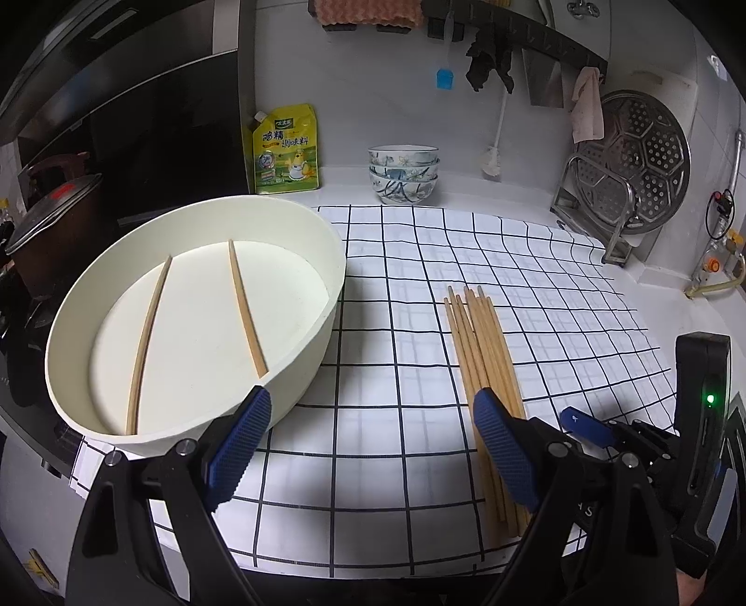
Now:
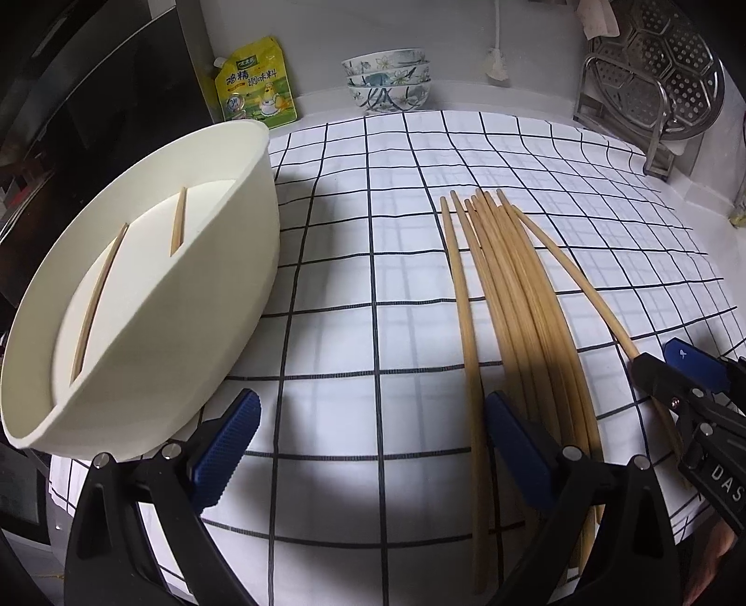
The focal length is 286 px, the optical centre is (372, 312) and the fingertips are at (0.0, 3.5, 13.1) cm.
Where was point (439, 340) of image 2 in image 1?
[436, 390]
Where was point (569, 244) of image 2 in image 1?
[524, 330]
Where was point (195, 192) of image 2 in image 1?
[243, 247]
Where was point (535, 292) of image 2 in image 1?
[498, 363]
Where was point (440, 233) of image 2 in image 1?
[437, 319]
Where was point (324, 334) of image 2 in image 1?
[363, 382]
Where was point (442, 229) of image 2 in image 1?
[438, 316]
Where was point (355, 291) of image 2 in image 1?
[383, 355]
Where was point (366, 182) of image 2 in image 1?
[384, 271]
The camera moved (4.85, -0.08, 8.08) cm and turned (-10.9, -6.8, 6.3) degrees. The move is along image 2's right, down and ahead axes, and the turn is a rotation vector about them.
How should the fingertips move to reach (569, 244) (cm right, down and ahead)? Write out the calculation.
Same point in image 1: (524, 330)
Lens distortion: too large to triangulate
Depth ≈ 16.9 cm
Right of the camera ≈ 14.4 cm
Down from the camera ≈ -5.0 cm
From the fingertips = (right, down, depth) - fingertips = (14.4, -5.0, 16.9) - (0.0, 3.5, 13.1) = (14.4, -8.5, 3.8) cm
Would the fingertips close on that exact spot? no
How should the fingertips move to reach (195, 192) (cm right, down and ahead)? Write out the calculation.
Same point in image 1: (243, 247)
Lens distortion: too large to triangulate
Depth ≈ 22.5 cm
Right of the camera ≈ -17.5 cm
Down from the camera ≈ -11.9 cm
From the fingertips = (right, down, depth) - fingertips = (-17.5, -11.9, 22.5) - (0.0, 3.5, 13.1) = (-17.5, -15.4, 9.4) cm
Would the fingertips close on that exact spot? no
